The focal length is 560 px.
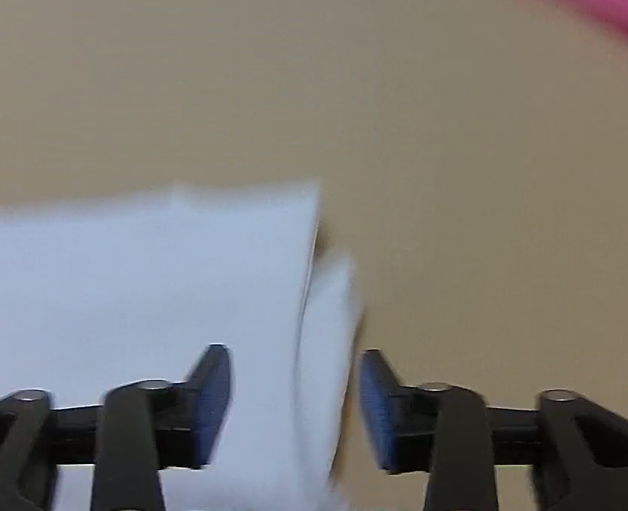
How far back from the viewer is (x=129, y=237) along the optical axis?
390mm

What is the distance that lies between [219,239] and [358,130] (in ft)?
0.633

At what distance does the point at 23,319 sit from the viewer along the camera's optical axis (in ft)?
1.061

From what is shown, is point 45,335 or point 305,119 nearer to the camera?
point 45,335

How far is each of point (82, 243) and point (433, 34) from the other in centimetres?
53.5

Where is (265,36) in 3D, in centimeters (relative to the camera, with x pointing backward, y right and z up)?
(-70.0, -6.3, 28.4)

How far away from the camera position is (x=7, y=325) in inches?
12.47

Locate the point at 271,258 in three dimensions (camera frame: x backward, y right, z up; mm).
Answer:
(-366, -27, -2)

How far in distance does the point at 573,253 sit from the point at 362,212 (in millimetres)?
160

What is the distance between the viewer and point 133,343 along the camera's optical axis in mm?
315

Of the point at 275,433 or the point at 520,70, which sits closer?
the point at 275,433

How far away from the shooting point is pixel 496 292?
35.5 centimetres

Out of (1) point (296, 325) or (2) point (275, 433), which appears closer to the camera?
(2) point (275, 433)

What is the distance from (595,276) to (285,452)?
0.244 m

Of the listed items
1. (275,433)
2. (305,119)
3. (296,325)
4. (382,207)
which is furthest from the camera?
(305,119)

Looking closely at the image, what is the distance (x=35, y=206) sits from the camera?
427mm

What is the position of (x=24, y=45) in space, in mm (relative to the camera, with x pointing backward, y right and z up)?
(-748, -444, 318)

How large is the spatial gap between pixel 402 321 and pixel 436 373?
43 mm

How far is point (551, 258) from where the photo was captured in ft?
1.234

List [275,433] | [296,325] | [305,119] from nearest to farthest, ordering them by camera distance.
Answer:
[275,433] < [296,325] < [305,119]

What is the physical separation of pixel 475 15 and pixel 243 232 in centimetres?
58.0

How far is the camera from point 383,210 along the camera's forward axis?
1.380 ft

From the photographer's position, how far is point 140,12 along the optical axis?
32.05 inches
